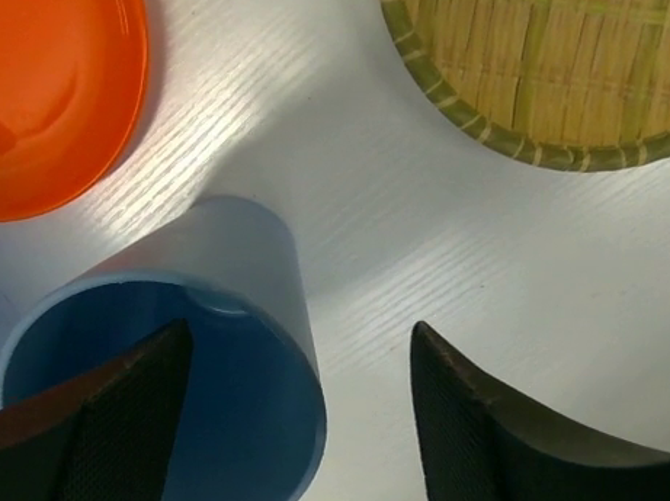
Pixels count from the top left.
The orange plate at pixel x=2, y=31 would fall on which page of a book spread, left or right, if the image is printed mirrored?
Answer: right
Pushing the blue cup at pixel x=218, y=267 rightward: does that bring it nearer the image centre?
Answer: yes
